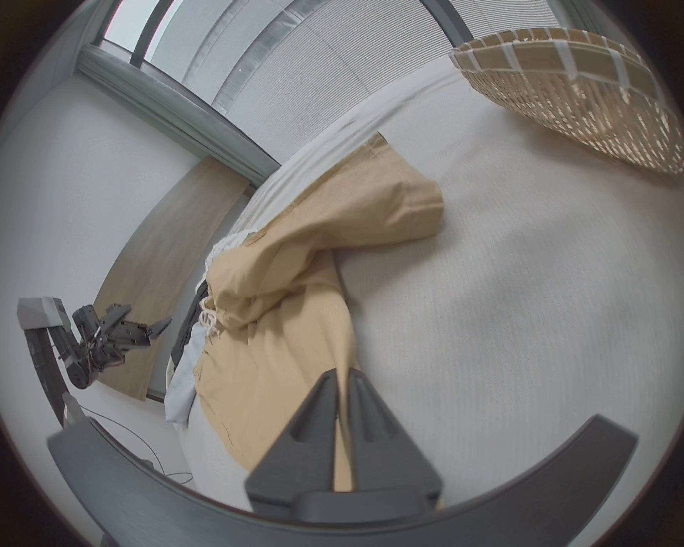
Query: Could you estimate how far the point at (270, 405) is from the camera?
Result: The camera is 12.2 cm from the point at (270, 405).
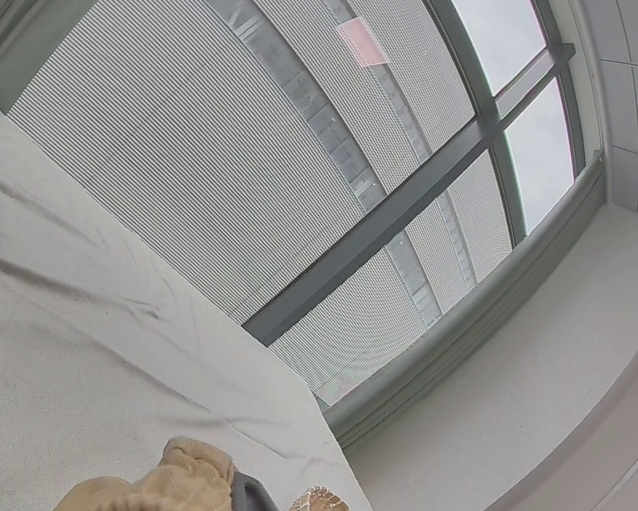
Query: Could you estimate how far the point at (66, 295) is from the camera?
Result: The camera is 40.5 cm from the point at (66, 295).
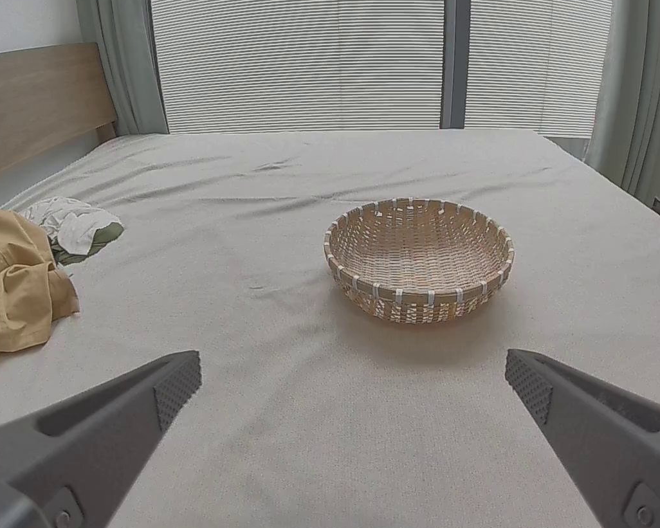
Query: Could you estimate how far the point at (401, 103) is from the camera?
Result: The camera is 134.2 cm from the point at (401, 103).
